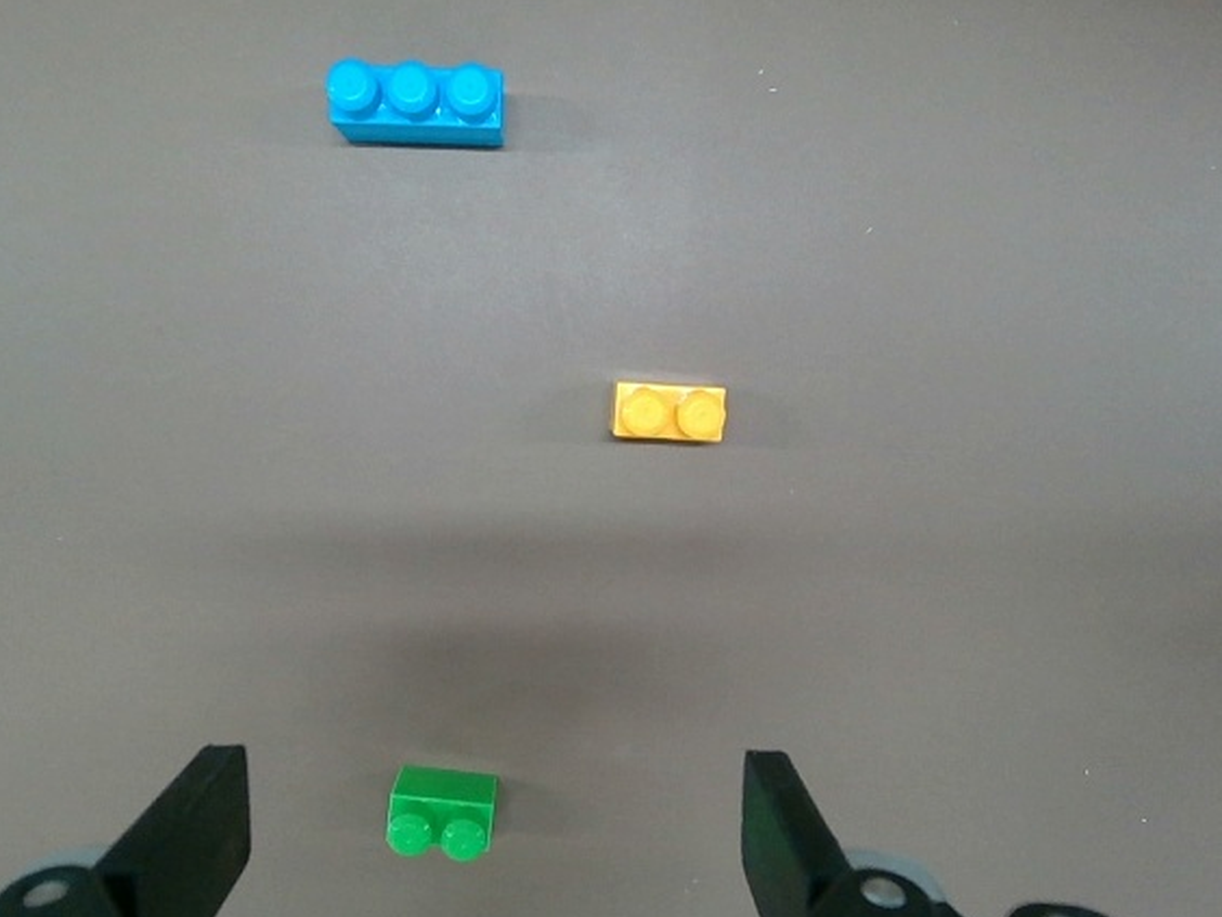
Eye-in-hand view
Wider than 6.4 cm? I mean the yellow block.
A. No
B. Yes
A
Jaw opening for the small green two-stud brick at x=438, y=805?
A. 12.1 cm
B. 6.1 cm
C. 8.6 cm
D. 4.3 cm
B
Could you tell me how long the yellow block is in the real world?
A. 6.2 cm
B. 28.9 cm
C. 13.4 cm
A
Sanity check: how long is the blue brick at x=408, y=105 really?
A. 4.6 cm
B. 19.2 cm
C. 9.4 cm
C
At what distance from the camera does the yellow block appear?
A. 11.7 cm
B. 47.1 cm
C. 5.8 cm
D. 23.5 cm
B
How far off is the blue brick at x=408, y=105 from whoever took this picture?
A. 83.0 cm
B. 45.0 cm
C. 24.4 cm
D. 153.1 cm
B
